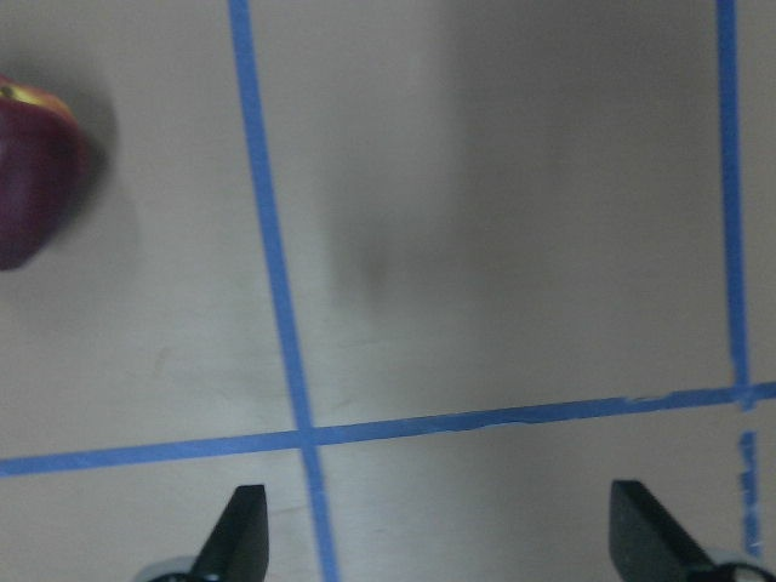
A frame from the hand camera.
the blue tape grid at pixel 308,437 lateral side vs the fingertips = left
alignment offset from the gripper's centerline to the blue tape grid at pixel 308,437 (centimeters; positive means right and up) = [-5.8, -3.7]
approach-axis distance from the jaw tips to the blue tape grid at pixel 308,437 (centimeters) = 14.0
